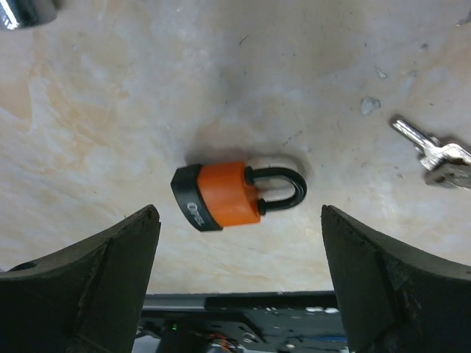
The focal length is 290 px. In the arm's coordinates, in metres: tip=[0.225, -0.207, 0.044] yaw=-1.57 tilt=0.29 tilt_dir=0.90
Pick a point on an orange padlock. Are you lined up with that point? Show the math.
Orange padlock: pixel (216, 196)
Going straight down, the gripper lands at: (244, 204)
Gap right in the picture ≈ -0.015 m
Gap up in the picture ≈ 0.003 m
Picture right, in the arm's axes = (cos(yaw), sin(yaw)) = (cos(-1.57), sin(-1.57)) = (0.001, -1.000)
Picture up, in the arm's axes = (-sin(yaw), cos(yaw)) = (1.000, 0.001)
Move = gap right × picture right + gap up × picture up = -0.015 × (0.001, -1.000) + 0.003 × (1.000, 0.001) = (0.003, 0.015) m
New position = tip + move = (0.225, -0.207) + (0.003, 0.015) = (0.228, -0.192) m
Distance to move = √(0.003² + 0.015²) = 0.015 m
Lined up (within 0.02 m)? 0.015 < 0.02, so yes
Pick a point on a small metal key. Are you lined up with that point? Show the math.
Small metal key: pixel (447, 162)
Going straight down, the gripper lands at: (244, 204)
Gap right in the picture ≈ 0.092 m
Gap up in the picture ≈ 0.030 m
Picture right, in the arm's axes = (cos(yaw), sin(yaw)) = (cos(-1.57), sin(-1.57)) = (0.001, -1.000)
Picture up, in the arm's axes = (-sin(yaw), cos(yaw)) = (1.000, 0.001)
Move = gap right × picture right + gap up × picture up = 0.092 × (0.001, -1.000) + 0.030 × (1.000, 0.001) = (0.030, -0.092) m
New position = tip + move = (0.225, -0.207) + (0.030, -0.092) = (0.255, -0.299) m
Distance to move = √(0.030² + (-0.092)²) = 0.097 m
Lined up (within 0.02 m)? 0.097 ≥ 0.02, so no
